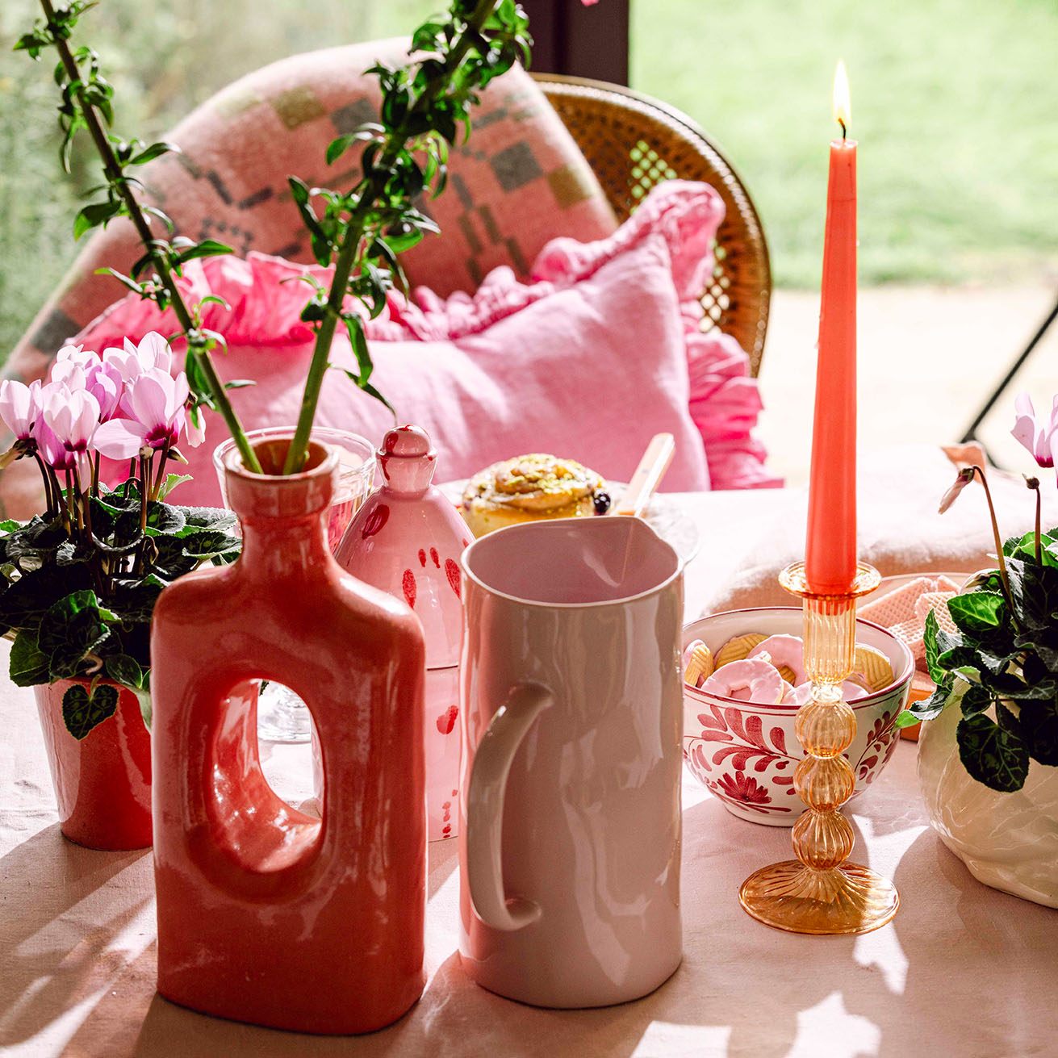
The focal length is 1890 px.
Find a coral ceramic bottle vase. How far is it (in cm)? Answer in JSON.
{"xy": [215, 796], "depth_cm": 84.8}
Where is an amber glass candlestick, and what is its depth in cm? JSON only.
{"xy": [824, 788], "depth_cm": 90.5}
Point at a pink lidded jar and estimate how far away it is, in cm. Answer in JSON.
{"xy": [429, 584], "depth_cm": 96.1}
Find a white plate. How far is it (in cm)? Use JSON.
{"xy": [654, 517], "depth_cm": 137.5}
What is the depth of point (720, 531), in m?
1.400
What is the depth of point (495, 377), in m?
1.902
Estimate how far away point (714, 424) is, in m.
2.057
